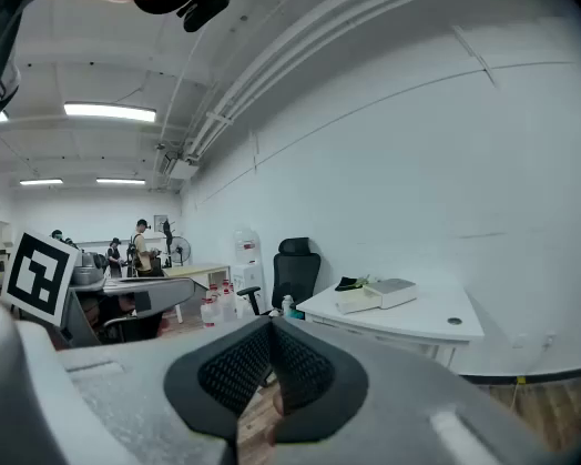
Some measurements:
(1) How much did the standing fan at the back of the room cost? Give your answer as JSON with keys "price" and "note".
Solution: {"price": null, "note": "The photo doesn't show what the fan cost, so I can't tell."}
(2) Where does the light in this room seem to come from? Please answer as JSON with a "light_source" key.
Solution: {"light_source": "bright white light fixtures on the ceiling"}
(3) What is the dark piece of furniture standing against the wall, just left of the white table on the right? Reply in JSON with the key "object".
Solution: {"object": "black office chair with a headrest"}
(4) Which one is closer up, pixel 425,275 or pixel 295,167?
Solution: Pixel 425,275
(5) What's the camera depth reading for the point at 391,290?
Solution: 0.88 m
